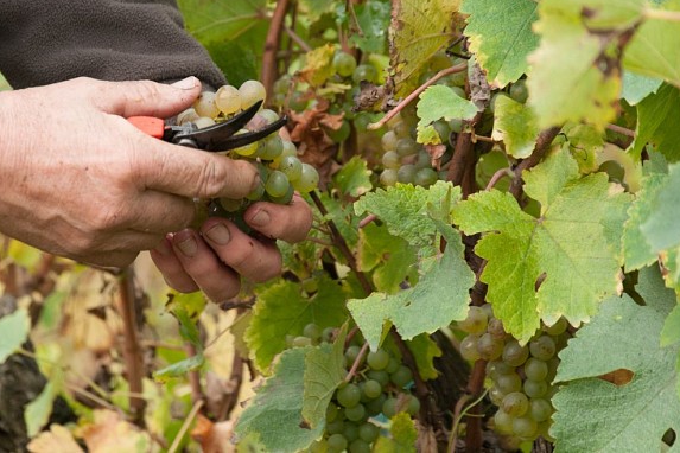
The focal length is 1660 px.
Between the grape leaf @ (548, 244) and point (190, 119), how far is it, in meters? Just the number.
0.241
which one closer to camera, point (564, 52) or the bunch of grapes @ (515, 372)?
point (564, 52)
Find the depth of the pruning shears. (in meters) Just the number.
0.991
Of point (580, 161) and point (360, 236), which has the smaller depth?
point (580, 161)
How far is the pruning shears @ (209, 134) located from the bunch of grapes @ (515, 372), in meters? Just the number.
0.242
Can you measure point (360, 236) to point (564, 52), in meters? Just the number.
0.454
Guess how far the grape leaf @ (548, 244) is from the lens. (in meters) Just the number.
0.937
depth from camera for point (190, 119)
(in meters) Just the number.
1.035
